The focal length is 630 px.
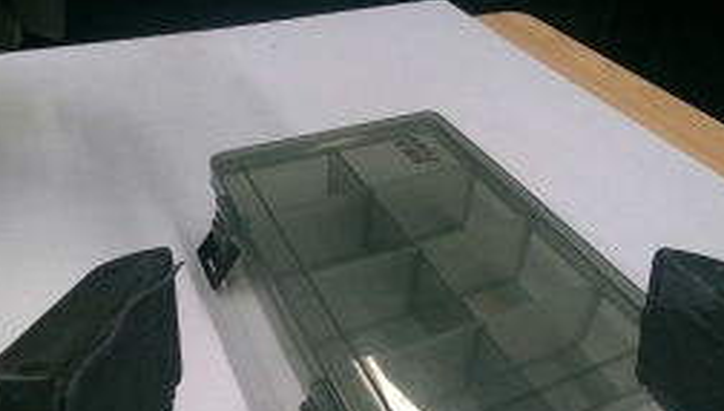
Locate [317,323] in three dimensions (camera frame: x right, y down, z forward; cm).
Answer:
(-1.6, 4.3, 22.7)

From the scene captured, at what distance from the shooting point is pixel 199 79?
0.483m

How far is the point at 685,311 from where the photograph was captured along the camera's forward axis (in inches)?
3.37

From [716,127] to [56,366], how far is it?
546 mm

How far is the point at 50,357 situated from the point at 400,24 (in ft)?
1.865

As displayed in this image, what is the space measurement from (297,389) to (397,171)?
0.393 ft

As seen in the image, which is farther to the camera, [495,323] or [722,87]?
[722,87]

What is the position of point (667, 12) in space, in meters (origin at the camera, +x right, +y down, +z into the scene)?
(0.699, -0.438, 1.457)

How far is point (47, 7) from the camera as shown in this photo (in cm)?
22.8

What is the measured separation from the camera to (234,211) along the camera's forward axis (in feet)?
0.945

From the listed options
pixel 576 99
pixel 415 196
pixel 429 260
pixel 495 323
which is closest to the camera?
pixel 495 323

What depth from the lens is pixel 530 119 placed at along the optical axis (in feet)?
1.509

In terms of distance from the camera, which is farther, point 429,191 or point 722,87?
point 722,87

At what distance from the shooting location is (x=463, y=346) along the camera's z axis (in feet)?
0.741

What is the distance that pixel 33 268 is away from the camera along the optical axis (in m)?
0.307

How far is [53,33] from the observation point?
0.233 metres

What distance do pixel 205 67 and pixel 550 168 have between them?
275 mm

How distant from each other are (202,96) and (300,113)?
0.075 metres

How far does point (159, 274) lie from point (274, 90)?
15.92 inches

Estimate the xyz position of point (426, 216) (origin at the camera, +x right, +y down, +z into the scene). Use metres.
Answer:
(0.034, 0.006, 0.333)

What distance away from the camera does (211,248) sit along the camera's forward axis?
1.008 ft

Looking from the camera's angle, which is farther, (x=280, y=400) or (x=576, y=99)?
(x=576, y=99)

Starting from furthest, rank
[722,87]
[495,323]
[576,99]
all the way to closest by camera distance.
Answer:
[722,87]
[576,99]
[495,323]
